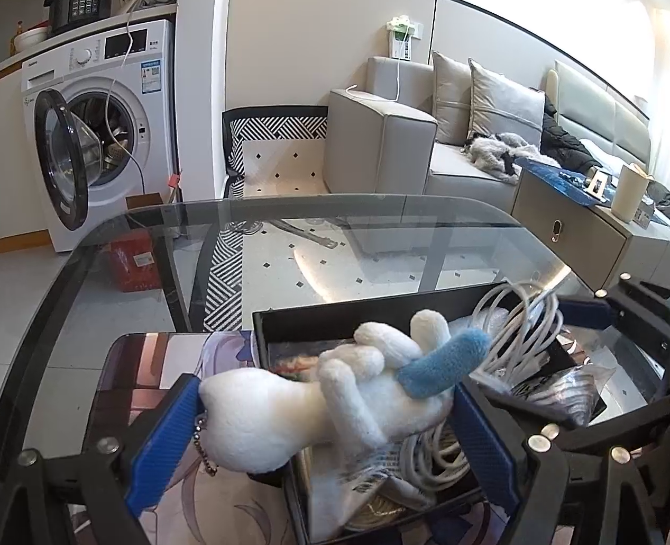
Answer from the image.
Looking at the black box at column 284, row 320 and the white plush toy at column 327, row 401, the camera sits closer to the white plush toy.
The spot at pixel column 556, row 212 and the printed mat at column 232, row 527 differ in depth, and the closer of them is the printed mat at column 232, row 527.
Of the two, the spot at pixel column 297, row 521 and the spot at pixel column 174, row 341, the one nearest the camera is the spot at pixel column 297, row 521.
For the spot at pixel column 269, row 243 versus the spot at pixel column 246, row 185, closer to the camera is the spot at pixel column 269, row 243.
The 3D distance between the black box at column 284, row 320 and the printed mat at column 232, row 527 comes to 12.2 centimetres.
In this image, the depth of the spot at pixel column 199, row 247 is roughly 35.7 centimetres.
